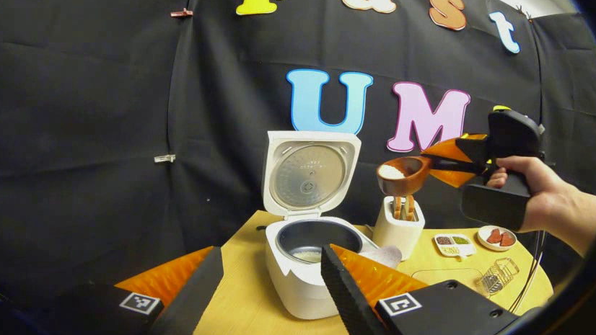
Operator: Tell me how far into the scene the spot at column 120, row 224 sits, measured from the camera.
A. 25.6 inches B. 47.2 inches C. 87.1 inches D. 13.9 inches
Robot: A
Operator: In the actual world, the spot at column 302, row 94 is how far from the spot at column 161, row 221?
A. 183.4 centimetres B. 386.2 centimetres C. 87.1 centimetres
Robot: C
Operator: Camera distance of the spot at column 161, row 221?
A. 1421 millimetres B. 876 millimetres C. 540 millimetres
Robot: B
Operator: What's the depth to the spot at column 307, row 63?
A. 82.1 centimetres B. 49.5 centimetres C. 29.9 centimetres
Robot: A
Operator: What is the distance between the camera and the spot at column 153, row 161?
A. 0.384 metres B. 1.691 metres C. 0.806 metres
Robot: C
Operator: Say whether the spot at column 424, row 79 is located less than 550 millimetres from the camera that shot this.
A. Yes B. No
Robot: B
